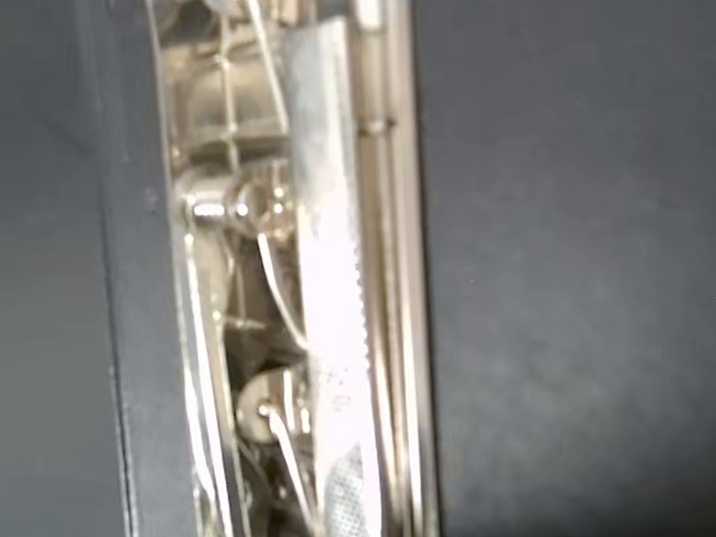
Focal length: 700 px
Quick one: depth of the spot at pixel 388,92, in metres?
0.078 metres
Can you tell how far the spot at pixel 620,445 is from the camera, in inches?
2.9 inches
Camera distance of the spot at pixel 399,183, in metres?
0.080 metres
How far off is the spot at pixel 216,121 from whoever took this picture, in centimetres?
9.2 centimetres
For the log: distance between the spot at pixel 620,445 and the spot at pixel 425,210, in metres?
0.029 metres
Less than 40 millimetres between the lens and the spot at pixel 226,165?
no
